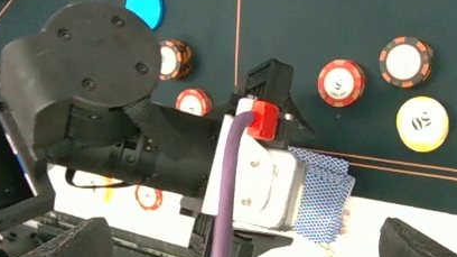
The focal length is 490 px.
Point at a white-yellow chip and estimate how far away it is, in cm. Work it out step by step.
Position in the image: (420, 117)
Endpoints: (422, 97), (422, 152)
Span in the image = 152 - 97 = 55 px
Actual span ≈ 4.5 cm
Depth = focal length × actual span / span in the image = 490 × 4.5 / 55 = 40.1 cm
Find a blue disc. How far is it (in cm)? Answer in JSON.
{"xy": [143, 1], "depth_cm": 52.6}
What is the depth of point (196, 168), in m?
0.315
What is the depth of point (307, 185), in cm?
45.3
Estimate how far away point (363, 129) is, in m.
0.440
